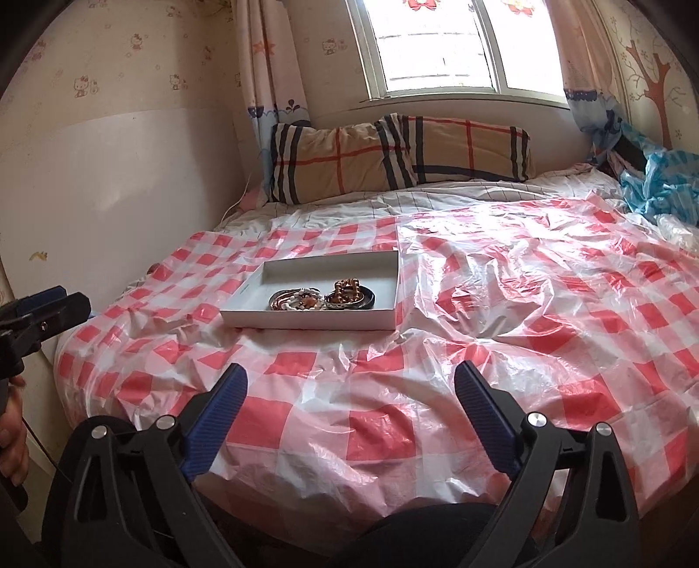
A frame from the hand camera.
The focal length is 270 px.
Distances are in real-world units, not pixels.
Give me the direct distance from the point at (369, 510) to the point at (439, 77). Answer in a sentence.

The point at (369, 510) and the point at (439, 77) sit about 168.4cm from each other.

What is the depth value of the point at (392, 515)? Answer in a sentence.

The point at (392, 515) has a depth from the camera of 14.5cm.

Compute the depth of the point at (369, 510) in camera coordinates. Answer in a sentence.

In camera coordinates, the point at (369, 510) has a depth of 15.0cm.

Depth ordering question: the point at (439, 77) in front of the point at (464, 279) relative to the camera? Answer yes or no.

No

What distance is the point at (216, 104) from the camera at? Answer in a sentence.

From the viewpoint of this photo, the point at (216, 104) is 104.1cm away.

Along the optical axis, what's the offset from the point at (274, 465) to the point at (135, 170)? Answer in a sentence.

Relative to the camera, the point at (135, 170) is deeper than the point at (274, 465) by 48.8cm.

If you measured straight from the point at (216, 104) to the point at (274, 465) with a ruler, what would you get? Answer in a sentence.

The actual distance between the point at (216, 104) and the point at (274, 465) is close to 158.0cm.

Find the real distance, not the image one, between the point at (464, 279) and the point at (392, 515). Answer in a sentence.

Measured in 3D, the distance from the point at (464, 279) to the point at (392, 515) is 33.8cm.

